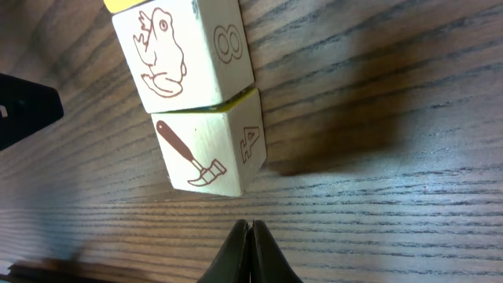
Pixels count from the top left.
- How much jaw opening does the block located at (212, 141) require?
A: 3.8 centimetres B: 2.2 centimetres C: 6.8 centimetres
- A
